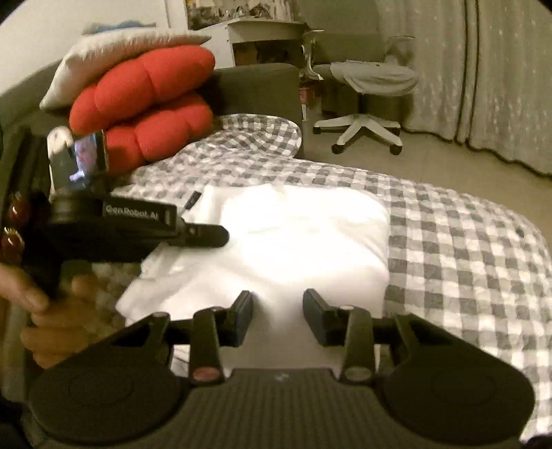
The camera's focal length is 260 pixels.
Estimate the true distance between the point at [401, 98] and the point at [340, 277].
176.7 cm
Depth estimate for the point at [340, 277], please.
16.2 cm
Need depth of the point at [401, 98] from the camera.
142.0 cm
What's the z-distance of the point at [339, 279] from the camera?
16.1 cm
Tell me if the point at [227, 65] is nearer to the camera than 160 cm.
yes
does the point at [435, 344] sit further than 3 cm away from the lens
yes
